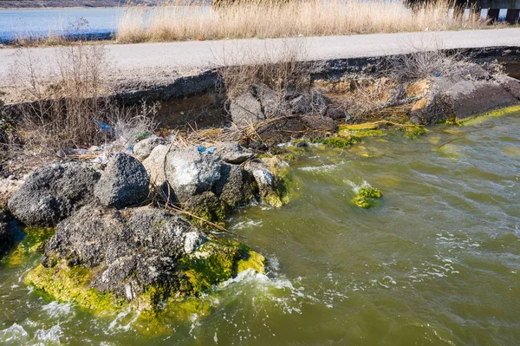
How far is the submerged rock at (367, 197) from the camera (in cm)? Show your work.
Edge pixels: (374, 188), (361, 208)
Physical size ≈ 28.7 cm
Size in the image = √((374 − 361)² + (208 − 188)²) = 24 px
Focal length ≈ 430 px
Depth = focal length × physical size / size in the image = 430 × 28.7 / 24 = 514.2 cm
